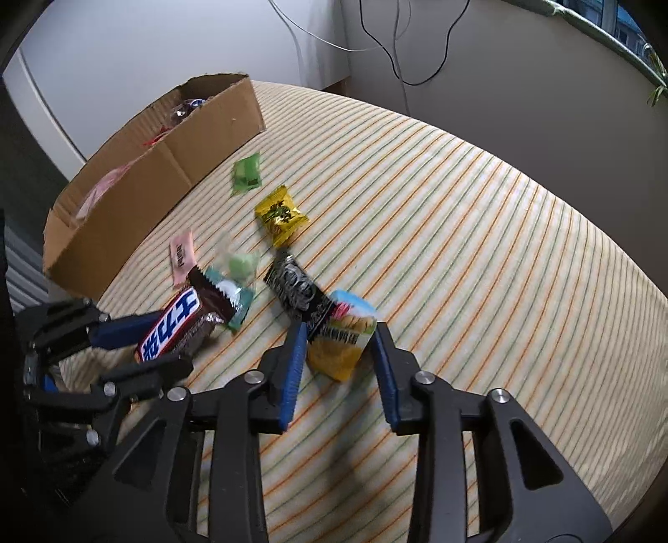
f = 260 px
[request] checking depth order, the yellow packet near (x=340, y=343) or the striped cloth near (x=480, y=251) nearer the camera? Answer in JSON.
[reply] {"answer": "yellow packet"}
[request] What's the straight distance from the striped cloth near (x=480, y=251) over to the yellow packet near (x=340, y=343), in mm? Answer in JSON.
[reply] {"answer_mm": 100}
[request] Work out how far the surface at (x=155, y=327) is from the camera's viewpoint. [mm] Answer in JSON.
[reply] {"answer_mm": 118}
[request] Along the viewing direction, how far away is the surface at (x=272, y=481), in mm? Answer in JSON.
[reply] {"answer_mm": 92}
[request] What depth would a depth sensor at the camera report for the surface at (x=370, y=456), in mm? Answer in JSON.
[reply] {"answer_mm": 97}
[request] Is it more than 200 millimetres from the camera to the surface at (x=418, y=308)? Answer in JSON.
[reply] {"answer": false}
